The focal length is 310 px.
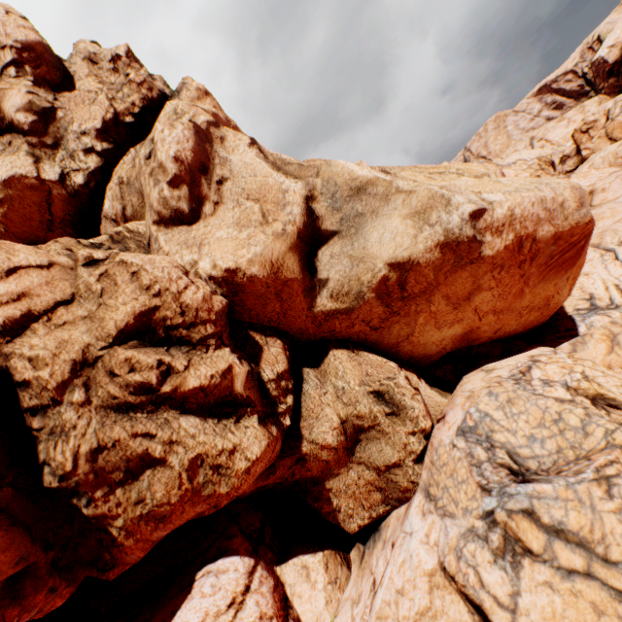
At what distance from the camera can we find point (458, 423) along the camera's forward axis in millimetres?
7402

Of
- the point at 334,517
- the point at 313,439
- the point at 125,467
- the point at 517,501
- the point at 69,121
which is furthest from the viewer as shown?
the point at 69,121

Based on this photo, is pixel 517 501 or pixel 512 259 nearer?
pixel 517 501

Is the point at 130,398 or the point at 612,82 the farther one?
the point at 612,82

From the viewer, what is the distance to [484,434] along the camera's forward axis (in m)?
6.88

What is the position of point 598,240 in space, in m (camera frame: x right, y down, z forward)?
(10.59, -2.60, 11.47)

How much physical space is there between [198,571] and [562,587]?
8840 millimetres

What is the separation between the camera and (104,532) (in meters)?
7.32

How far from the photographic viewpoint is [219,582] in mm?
8367

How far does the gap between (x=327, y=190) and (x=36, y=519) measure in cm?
961

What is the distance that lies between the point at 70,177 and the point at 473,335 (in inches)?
550

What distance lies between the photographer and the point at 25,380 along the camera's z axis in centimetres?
617

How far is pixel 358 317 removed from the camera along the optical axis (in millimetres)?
8344

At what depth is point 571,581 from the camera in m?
4.93

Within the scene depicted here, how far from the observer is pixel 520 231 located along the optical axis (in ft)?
21.4

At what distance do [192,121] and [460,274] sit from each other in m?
7.73

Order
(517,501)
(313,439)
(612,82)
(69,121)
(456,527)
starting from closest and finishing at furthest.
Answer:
(517,501) < (456,527) < (313,439) < (69,121) < (612,82)

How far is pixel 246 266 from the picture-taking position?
7.14m

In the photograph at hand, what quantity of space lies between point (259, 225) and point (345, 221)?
215cm

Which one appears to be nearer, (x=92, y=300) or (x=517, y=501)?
(x=517, y=501)

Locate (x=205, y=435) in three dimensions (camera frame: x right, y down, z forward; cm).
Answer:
(-231, 274, 682)

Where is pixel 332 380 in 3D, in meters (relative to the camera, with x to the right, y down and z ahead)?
(0.62, 1.96, 8.79)

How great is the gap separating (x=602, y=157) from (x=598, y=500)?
73.4ft
